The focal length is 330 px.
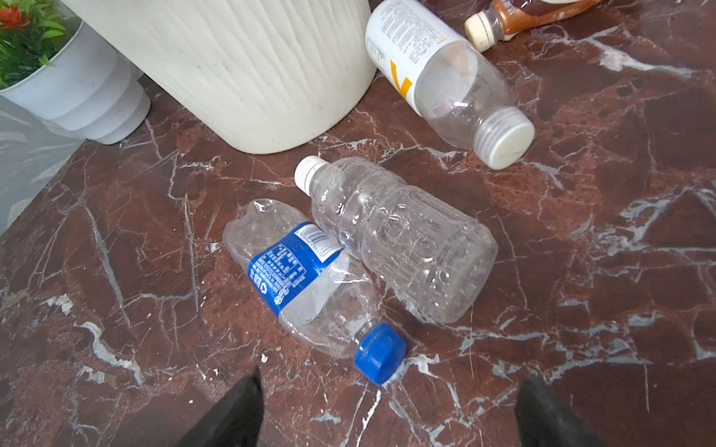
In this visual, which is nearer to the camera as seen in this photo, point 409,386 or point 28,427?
point 409,386

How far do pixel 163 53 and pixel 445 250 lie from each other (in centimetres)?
24.9

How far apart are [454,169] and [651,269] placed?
14.5 cm

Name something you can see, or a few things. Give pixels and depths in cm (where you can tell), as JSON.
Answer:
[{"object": "crushed blue-label bottle", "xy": [303, 278], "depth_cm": 23.6}, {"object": "white-label bottle", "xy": [440, 73], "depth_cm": 24.6}, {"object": "clear bottle", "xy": [400, 237]}]

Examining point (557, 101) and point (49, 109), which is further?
point (49, 109)

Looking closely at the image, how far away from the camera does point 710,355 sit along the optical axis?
0.541 ft

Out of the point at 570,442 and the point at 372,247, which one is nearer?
the point at 570,442

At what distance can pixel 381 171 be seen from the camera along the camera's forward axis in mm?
233

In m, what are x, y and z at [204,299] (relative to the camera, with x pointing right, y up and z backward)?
(-0.135, -0.062, -0.314)

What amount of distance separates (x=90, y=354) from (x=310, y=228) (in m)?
0.248

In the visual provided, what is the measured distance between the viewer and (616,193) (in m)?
0.215

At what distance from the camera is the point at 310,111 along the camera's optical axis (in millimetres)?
324

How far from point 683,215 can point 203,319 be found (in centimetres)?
36.4

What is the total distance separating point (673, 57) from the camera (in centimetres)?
23.8

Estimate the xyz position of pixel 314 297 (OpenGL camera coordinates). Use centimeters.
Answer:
(-2.9, -4.6, -23.1)

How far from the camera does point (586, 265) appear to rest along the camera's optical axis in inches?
8.06

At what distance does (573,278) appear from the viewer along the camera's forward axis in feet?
0.671

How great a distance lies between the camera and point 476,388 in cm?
20.2
